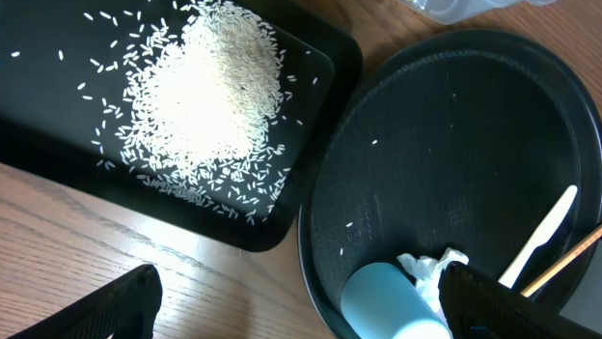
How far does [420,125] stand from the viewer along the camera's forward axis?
1.003ft

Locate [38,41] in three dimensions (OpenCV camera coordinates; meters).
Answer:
(-0.192, -0.094, 0.227)

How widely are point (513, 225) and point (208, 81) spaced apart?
1.171 ft

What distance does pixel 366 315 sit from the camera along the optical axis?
26.6 centimetres

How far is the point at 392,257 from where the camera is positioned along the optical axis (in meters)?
0.32

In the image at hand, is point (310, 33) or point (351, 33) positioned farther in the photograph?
point (351, 33)

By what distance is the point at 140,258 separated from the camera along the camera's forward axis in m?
0.27

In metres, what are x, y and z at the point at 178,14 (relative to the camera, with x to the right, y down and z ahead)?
(-0.096, -0.121, 0.244)

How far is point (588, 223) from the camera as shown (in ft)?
1.19

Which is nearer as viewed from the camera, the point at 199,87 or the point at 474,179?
the point at 199,87

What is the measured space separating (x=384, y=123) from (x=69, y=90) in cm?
26.2

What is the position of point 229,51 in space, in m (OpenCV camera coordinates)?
(-0.059, -0.097, 0.256)

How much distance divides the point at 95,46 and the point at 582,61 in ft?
1.58

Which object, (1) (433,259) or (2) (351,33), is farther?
(1) (433,259)

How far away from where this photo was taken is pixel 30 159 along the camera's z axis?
0.723ft

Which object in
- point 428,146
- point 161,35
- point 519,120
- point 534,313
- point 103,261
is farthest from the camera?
point 519,120

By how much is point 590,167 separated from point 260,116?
0.38 metres

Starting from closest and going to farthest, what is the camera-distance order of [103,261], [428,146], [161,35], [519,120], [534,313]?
1. [534,313]
2. [161,35]
3. [103,261]
4. [428,146]
5. [519,120]

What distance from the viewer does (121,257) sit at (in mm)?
267

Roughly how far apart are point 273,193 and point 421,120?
160mm

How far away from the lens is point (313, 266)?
29.8cm

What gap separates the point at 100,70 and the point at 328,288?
27.4 cm

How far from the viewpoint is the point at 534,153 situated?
34.3cm
